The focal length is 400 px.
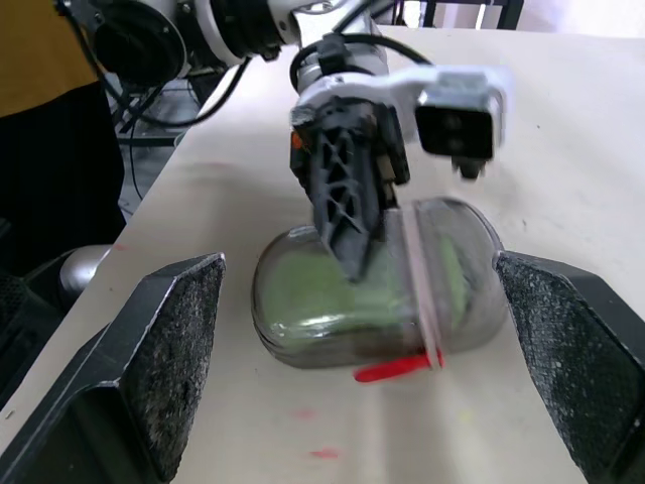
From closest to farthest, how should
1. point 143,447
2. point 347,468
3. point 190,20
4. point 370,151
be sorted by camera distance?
point 143,447
point 347,468
point 370,151
point 190,20

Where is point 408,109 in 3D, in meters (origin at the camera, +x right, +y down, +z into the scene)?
(0.045, -0.069, 0.205)

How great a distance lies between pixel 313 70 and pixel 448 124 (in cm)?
8.6

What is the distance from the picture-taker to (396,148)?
0.20 metres

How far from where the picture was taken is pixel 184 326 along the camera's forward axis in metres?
0.07

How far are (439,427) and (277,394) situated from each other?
0.07m

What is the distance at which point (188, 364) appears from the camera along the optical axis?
7.6cm

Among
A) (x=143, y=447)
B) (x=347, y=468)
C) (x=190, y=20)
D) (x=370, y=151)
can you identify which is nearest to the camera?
(x=143, y=447)

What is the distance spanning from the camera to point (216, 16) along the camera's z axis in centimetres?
25.1

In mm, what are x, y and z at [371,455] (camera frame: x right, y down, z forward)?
(19, 83, 151)

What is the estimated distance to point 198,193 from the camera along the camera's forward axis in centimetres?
28.4

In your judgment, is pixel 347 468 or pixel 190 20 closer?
pixel 347 468

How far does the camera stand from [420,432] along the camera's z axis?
0.522 feet

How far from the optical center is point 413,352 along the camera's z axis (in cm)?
16.4

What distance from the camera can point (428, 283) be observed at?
0.15 metres

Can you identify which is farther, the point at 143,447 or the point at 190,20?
the point at 190,20

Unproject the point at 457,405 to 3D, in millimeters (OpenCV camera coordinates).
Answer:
(58, 71, 169)

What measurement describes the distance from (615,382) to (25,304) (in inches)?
13.78

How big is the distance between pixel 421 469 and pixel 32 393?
0.16 meters

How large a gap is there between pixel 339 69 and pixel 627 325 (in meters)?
0.20

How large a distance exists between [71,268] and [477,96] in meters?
0.36

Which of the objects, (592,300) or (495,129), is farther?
(495,129)

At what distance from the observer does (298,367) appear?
0.18 m
